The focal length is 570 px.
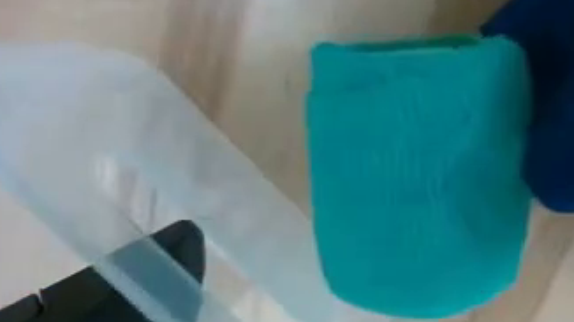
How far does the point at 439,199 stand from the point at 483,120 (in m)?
0.02

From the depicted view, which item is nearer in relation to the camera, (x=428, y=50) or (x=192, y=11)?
(x=428, y=50)

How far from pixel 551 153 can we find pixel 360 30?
0.07 m

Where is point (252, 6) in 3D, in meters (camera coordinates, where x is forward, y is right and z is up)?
(0.145, -0.008, 0.039)

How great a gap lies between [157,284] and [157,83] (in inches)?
2.92

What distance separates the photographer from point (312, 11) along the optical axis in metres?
0.14

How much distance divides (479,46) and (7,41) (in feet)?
0.39

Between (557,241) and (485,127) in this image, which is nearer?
(485,127)

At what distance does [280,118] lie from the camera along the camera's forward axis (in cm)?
15.1

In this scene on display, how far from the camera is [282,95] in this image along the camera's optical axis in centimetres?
14.9

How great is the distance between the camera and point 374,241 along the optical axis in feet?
0.36

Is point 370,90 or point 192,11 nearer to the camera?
point 370,90

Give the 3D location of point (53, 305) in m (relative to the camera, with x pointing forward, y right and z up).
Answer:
(0.077, -0.029, -0.018)

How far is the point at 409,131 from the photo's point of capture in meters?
0.10

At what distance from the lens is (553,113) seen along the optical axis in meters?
0.09

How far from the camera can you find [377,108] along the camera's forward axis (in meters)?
0.10

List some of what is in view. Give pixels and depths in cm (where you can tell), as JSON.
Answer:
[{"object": "clear plastic container", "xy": [157, 245]}, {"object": "small teal roll", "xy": [419, 175], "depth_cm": 10.2}]

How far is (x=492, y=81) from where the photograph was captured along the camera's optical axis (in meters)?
0.10
